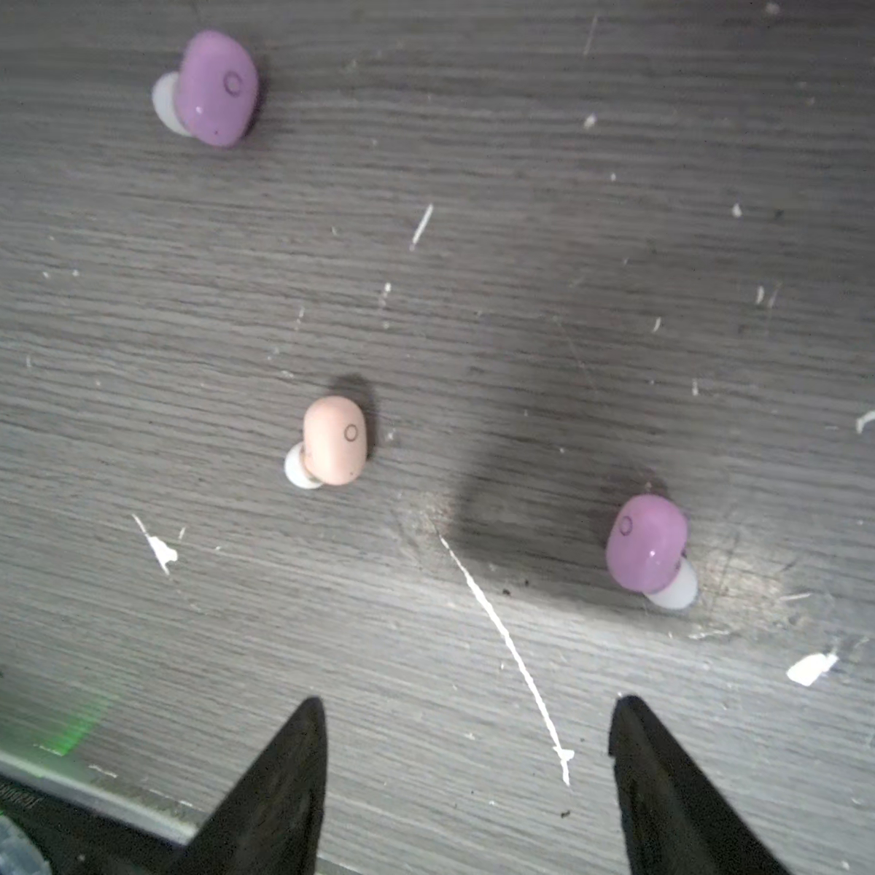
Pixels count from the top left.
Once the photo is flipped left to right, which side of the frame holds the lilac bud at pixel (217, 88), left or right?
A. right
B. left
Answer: A
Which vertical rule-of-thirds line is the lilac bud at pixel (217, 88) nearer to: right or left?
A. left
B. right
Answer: A
